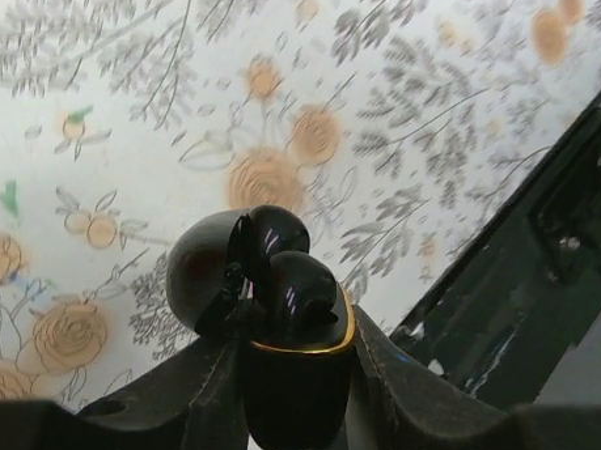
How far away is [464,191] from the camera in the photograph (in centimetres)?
32.2

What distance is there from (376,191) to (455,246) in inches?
2.75

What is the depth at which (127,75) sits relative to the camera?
216 mm

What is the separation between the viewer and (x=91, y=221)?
20.6 centimetres

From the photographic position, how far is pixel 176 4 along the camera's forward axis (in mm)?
228

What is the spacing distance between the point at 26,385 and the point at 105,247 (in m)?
0.060

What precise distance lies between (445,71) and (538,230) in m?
0.134

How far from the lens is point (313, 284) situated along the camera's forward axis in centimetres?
10.7

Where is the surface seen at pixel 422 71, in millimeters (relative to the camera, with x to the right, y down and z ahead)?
(71, -90, 305)

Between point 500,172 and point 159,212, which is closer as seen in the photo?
point 159,212

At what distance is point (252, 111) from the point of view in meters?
0.246

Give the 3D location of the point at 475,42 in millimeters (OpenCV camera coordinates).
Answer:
(112, -116, 331)

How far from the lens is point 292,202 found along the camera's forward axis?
0.839 feet

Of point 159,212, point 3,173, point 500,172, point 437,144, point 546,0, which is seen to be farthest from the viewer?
point 546,0

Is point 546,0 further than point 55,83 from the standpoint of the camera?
Yes

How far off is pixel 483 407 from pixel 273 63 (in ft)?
0.687

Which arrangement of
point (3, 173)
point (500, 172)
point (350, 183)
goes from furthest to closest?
point (500, 172), point (350, 183), point (3, 173)

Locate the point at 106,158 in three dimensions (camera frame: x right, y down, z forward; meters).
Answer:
(-0.079, -0.027, 0.210)

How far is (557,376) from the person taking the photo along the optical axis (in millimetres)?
371

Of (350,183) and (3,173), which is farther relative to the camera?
(350,183)

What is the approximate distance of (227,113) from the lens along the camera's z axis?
0.239 m

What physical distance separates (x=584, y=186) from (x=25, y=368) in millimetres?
379

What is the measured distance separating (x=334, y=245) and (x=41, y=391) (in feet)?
0.490
